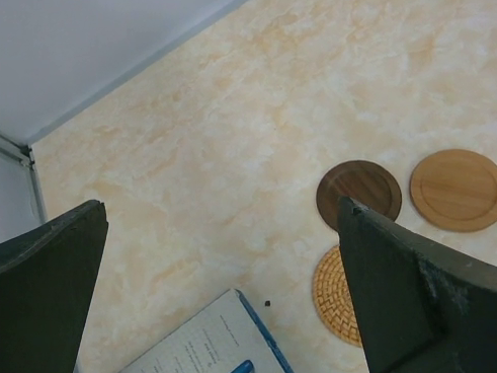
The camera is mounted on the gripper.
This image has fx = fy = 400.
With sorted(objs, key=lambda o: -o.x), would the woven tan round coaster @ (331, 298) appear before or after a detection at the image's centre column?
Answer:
before
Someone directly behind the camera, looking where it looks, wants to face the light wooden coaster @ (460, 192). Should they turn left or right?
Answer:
right
